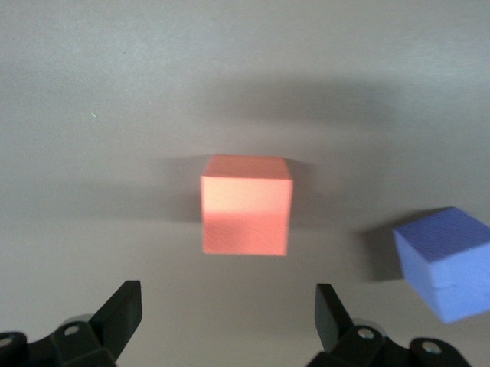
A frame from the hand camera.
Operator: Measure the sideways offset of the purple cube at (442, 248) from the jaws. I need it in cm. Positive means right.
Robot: +16.5
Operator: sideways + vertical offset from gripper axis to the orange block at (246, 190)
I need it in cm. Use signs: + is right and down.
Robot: [+0.9, -5.6]
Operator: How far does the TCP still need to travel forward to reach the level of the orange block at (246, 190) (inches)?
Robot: 1.6
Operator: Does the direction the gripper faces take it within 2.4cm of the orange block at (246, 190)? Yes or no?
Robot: no
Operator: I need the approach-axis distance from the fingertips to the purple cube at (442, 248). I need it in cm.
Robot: 7.0
